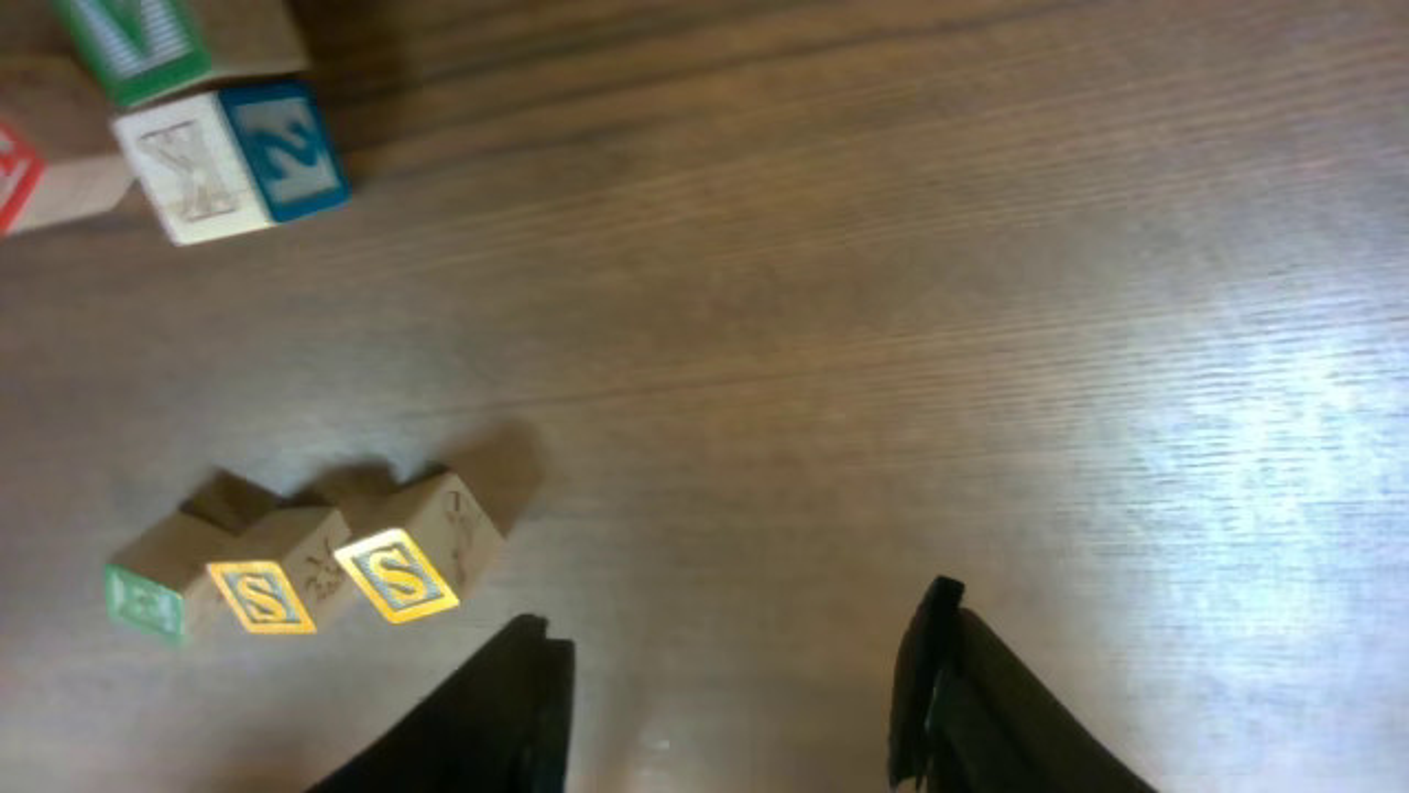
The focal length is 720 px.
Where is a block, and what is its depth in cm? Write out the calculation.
Pixel: (232, 157)
Endpoints: (212, 93), (251, 230)
Apparent size = sqrt((251 - 212)**2 + (230 - 93)**2) = 142 px
Actual size ~ 3.1 cm
Distance = focal length * actual size / apparent size = 720 * 3.1 / 142 = 15.7 cm
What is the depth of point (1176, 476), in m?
0.183
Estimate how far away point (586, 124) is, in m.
0.175
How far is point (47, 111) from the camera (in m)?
0.180
